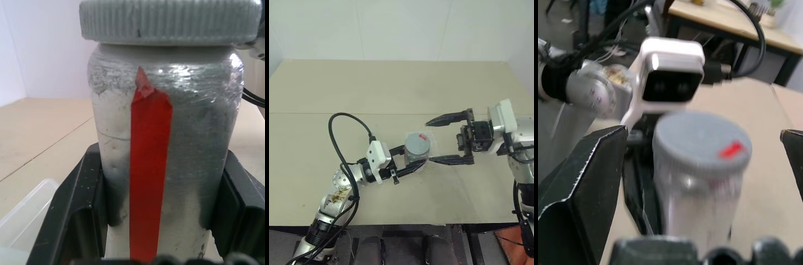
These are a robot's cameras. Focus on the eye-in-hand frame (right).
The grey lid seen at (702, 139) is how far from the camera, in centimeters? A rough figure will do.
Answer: 12 centimeters.
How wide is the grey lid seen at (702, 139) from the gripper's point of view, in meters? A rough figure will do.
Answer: 0.05 meters.
